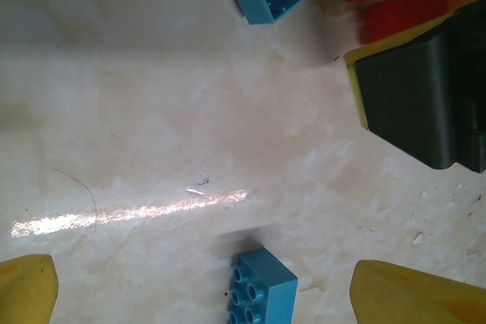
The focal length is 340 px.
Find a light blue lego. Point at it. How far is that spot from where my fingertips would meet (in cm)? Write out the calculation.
Where the fingertips would meet: pixel (205, 274), depth ≈ 9.4 cm
Light blue lego: pixel (264, 286), depth ≈ 18.0 cm
Ahead = object depth − fingertip depth = 18.0 − 9.4 = 8.6 cm
Right of the fingertips ≈ 3.2 cm
Down from the fingertips ≈ 3.8 cm
Straight-line distance = √(ahead² + right² + down²) = √(8.6² + 3.2² + 3.8²) = 9.9 cm
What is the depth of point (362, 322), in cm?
8.9
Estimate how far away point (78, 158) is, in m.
0.148
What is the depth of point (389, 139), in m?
0.154
